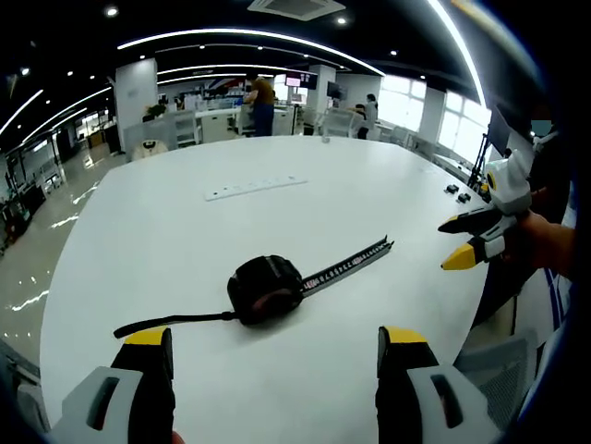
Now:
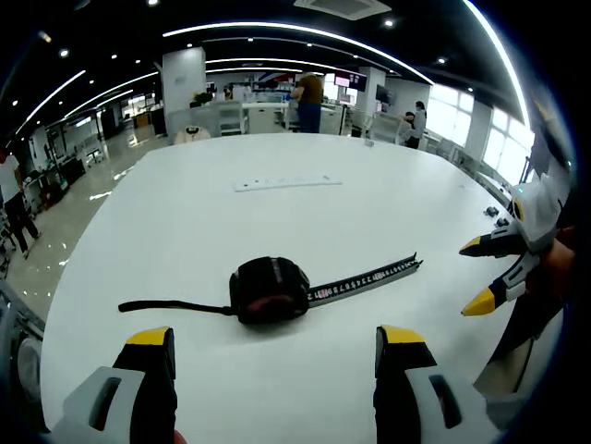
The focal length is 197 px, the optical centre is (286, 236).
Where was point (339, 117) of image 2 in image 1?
[291, 117]
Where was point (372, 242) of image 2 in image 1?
[345, 232]
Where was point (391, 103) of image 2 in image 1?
[343, 98]
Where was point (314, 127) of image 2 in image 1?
[268, 129]
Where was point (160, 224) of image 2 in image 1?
[137, 242]
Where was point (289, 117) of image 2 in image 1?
[242, 122]
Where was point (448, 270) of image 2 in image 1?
[418, 247]
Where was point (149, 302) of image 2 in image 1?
[145, 323]
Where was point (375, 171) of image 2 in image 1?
[335, 166]
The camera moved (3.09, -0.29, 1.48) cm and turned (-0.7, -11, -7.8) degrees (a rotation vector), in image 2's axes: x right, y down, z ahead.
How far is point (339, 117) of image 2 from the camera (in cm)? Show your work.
Same point in image 1: (291, 117)
Lens distortion: too large to triangulate
Depth by eye ≈ 321.6 cm
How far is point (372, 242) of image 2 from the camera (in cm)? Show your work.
Same point in image 1: (345, 232)
Lens distortion: too large to triangulate
Depth by eye ≈ 35.3 cm
